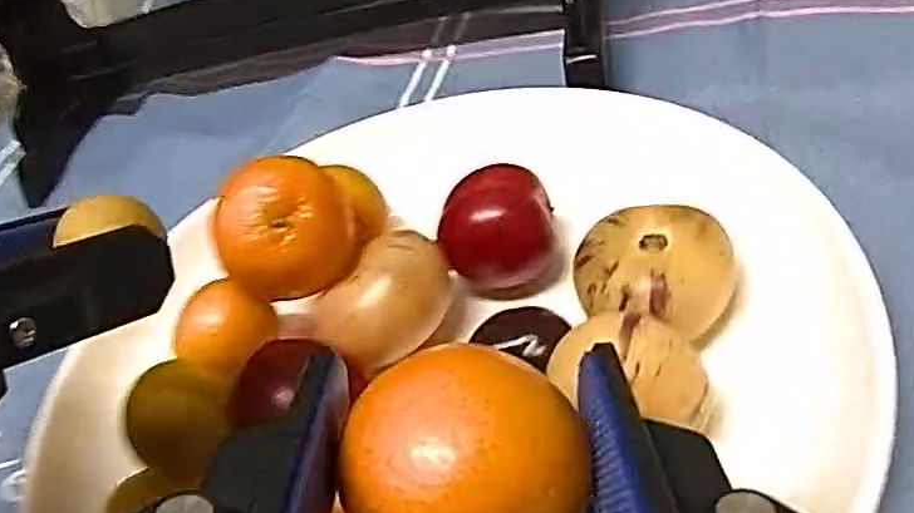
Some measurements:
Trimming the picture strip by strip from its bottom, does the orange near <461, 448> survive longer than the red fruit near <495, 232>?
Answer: No
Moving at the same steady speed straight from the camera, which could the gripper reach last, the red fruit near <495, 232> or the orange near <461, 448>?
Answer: The red fruit
